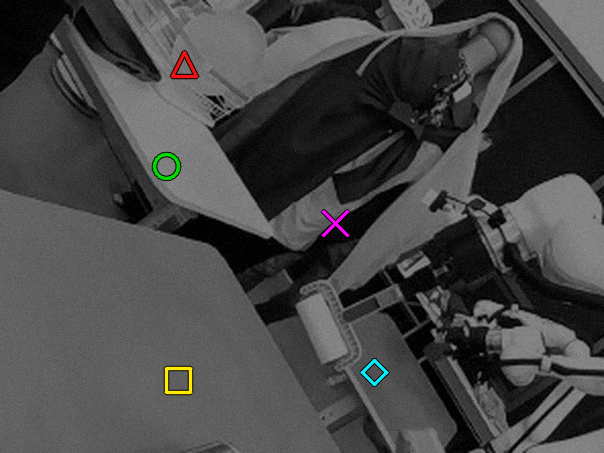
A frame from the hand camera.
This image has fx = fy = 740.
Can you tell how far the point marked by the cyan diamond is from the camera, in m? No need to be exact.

around 2.3 m

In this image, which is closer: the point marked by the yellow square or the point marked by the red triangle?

the point marked by the yellow square

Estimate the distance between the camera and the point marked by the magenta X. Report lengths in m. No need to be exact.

around 2.2 m

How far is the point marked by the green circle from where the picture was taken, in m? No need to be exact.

around 1.4 m

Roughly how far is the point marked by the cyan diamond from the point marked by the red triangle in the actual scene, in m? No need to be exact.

around 1.1 m

